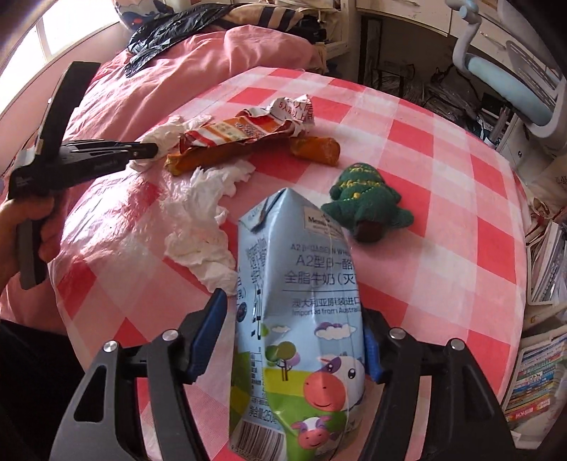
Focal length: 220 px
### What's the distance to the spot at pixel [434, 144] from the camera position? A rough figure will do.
roughly 19 centimetres

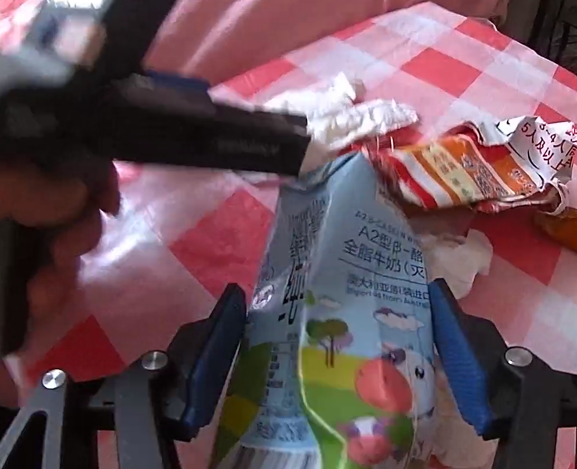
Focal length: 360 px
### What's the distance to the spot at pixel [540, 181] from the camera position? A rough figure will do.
roughly 15 centimetres

